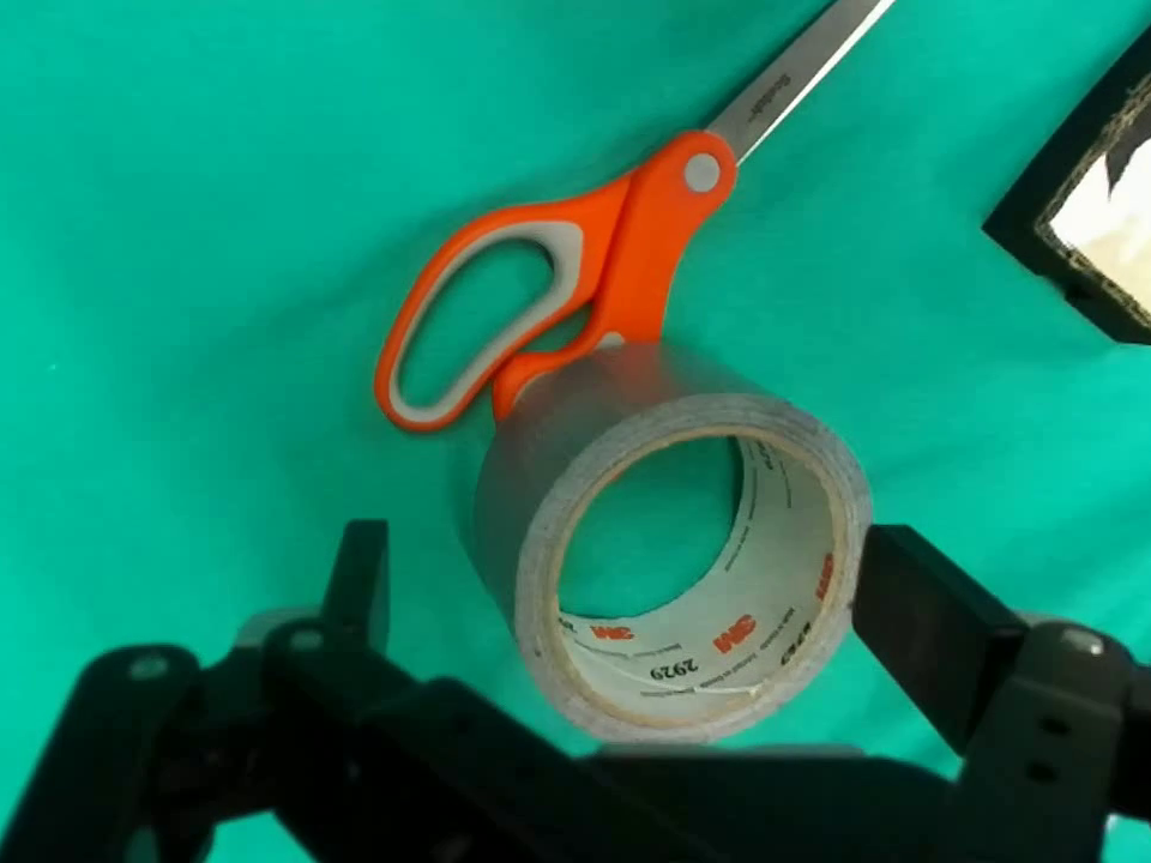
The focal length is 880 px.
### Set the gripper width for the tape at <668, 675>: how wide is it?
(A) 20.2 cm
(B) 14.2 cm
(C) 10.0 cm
(C) 10.0 cm

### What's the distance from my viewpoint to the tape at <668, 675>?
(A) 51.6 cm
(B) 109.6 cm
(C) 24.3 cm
(C) 24.3 cm

